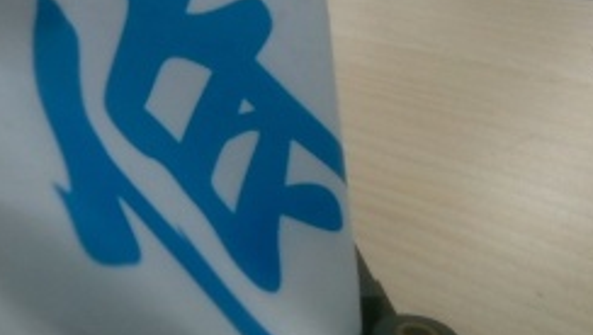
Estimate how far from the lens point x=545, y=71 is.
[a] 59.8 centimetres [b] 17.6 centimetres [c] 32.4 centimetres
[c]
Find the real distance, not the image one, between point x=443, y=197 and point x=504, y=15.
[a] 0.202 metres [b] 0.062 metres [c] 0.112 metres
[a]
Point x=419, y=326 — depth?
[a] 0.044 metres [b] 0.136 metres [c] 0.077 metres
[c]
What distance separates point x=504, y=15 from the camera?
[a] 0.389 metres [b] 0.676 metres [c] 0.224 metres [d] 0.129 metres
[a]
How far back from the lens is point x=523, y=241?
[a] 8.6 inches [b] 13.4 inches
[a]
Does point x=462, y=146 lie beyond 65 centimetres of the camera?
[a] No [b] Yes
[a]
